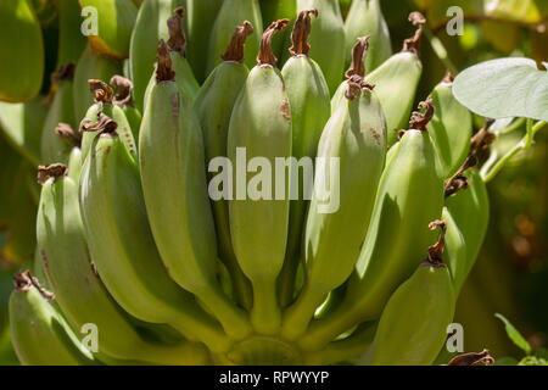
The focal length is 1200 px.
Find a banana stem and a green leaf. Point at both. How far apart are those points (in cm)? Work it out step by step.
Banana stem: at (266, 307), depth ≈ 63.9 cm
Green leaf: at (515, 334), depth ≈ 70.4 cm
Gap across the image ≈ 14.8 cm
Depth gap = 70.4 - 63.9 = 6.5 cm
Total distance = √(gap across the image² + depth gap²) = √(14.8² + 6.5²) = 16.2 cm
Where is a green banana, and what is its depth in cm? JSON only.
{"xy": [262, 209], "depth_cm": 60.0}
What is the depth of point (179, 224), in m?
0.609
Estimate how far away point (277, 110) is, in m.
0.597
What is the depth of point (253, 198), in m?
0.600
